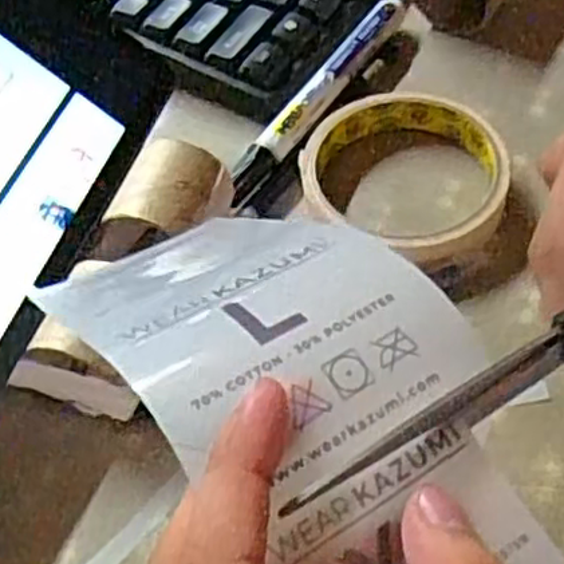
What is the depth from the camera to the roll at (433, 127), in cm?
37.0
